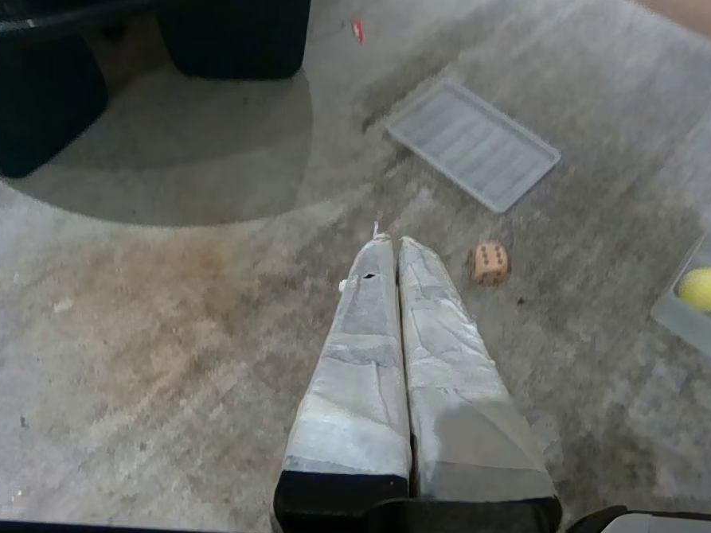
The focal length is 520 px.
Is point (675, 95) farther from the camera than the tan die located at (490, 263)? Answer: Yes.
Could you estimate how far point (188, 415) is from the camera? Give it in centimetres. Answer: Point (188, 415) sits about 69.8 cm away.
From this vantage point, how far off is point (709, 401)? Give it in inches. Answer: 29.2 in.
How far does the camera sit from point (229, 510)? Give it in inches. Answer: I'd estimate 25.3 in.
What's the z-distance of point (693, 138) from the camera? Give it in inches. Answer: About 39.2 in from the camera.
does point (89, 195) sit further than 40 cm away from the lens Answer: Yes.
